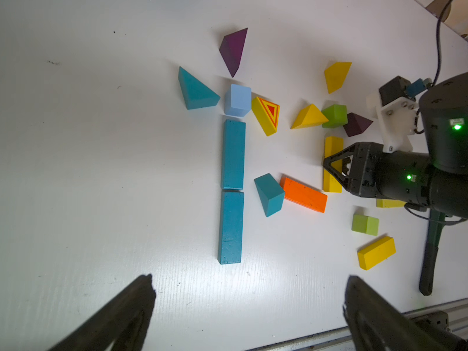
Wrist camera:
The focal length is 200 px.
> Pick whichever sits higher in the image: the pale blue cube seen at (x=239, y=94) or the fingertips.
the pale blue cube seen at (x=239, y=94)
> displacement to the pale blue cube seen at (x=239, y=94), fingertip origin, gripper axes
1.3 cm to the left, 6.0 cm up, 21.6 cm forward
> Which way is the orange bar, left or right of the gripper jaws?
right
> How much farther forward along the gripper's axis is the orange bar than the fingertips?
20.4 cm
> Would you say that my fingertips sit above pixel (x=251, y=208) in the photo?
no
